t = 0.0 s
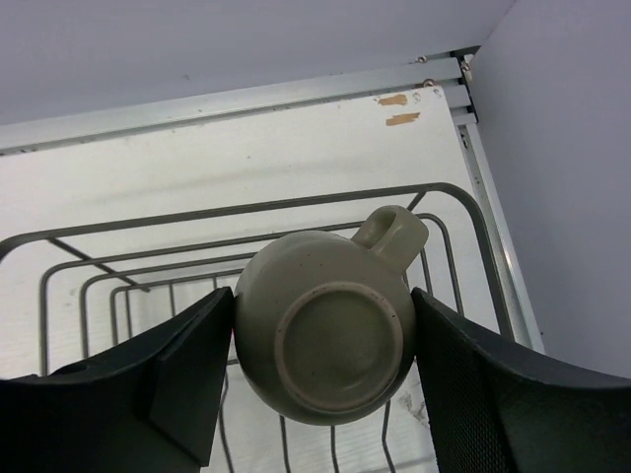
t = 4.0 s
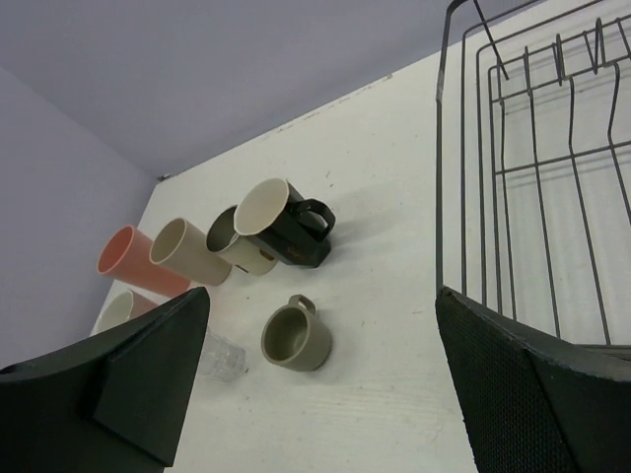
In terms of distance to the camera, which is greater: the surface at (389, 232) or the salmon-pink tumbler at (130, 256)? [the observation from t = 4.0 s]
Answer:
the salmon-pink tumbler at (130, 256)
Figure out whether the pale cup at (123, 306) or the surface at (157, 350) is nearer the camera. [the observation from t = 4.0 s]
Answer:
the surface at (157, 350)
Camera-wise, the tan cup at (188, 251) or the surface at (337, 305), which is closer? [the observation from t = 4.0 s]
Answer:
the surface at (337, 305)
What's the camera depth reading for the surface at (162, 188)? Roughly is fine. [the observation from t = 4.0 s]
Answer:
around 37in
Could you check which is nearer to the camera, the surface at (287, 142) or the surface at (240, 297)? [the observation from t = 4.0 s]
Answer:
the surface at (240, 297)
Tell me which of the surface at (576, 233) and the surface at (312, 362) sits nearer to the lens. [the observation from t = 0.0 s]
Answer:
the surface at (312, 362)
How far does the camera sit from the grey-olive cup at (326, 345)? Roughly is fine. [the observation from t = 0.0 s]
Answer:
around 4in
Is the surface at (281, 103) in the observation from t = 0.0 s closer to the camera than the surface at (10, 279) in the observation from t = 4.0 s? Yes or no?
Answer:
yes
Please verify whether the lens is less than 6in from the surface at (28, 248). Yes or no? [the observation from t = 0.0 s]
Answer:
no
